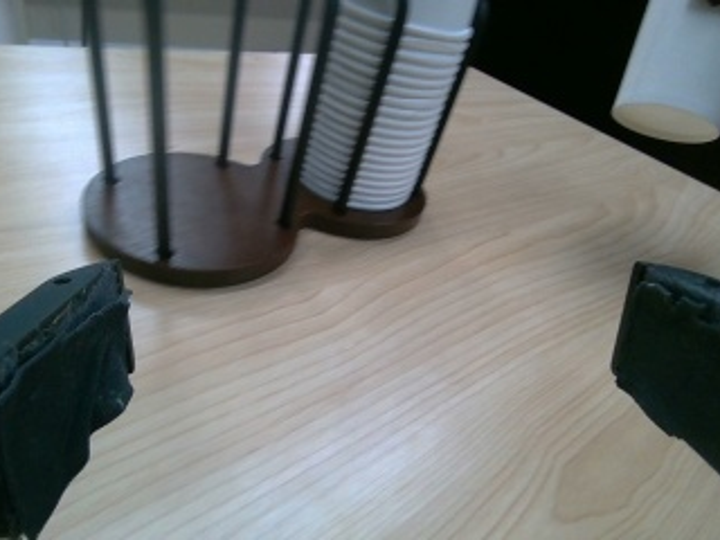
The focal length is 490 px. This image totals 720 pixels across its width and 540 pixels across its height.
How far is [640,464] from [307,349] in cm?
14.1

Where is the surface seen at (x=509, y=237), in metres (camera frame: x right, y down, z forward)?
(0.097, -0.021, 0.328)

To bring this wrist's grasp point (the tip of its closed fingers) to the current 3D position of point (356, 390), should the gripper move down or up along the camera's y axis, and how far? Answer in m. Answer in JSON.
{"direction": "down", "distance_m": 0.040}

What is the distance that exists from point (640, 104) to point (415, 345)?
18.8 cm

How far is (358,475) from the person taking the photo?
0.538 ft

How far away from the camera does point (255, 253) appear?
0.226m

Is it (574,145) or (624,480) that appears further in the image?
(574,145)

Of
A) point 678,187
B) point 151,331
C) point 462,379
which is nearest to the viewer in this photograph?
point 151,331

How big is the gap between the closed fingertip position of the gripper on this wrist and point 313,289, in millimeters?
123

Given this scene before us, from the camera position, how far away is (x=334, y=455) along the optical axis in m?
0.167

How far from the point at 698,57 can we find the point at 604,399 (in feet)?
0.586

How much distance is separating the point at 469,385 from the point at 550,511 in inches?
2.16

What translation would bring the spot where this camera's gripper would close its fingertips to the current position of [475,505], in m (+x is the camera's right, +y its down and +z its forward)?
(0.038, 0.072, 0.054)

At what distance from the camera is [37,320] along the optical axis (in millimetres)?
61

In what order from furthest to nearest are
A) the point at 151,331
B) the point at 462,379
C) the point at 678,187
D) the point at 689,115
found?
1. the point at 678,187
2. the point at 689,115
3. the point at 462,379
4. the point at 151,331

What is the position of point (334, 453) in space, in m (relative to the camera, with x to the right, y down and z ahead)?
(-0.009, 0.063, 0.168)

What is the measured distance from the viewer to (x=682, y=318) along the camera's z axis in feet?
0.263

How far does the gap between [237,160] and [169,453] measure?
21.0cm

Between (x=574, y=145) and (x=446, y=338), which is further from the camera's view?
(x=574, y=145)

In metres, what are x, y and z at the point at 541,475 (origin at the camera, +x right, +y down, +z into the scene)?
(0.066, 0.076, 0.185)

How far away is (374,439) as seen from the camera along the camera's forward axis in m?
0.177

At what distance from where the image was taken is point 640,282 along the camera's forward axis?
87 millimetres

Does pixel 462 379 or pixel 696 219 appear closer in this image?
pixel 462 379

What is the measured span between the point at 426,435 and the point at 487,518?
34 millimetres

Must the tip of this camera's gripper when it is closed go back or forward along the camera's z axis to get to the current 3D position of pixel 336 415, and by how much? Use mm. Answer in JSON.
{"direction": "forward", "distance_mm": 67}

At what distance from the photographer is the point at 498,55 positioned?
1.460 m

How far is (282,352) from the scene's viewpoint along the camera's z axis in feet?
0.648
